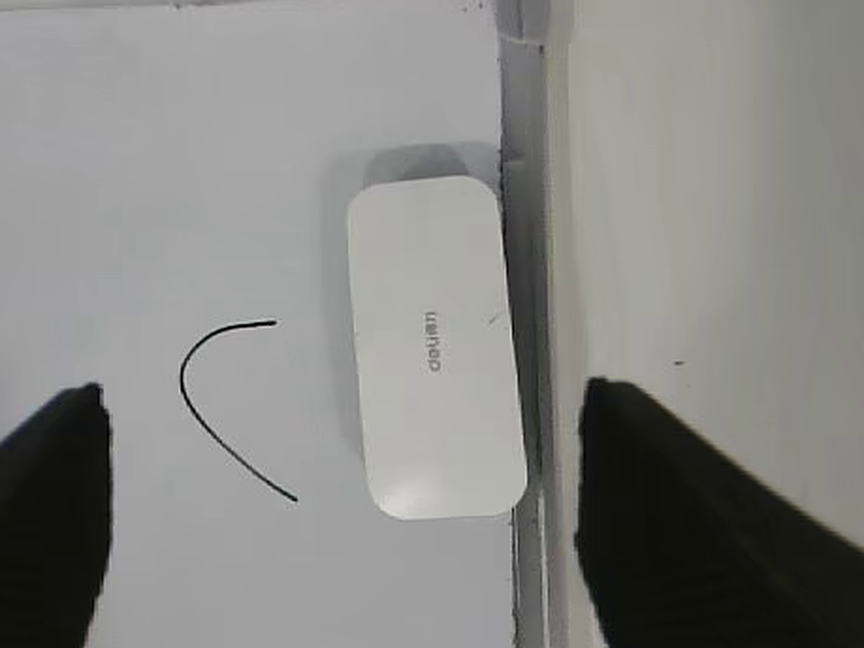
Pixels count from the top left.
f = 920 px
| the small grey logo @ (430, 317) to the white eraser @ (443, 436) dist | 0.048 metres |
| the white eraser @ (443, 436) real-world length | 0.137 metres |
| the white eraser @ (443, 436)_width | 0.064 metres |
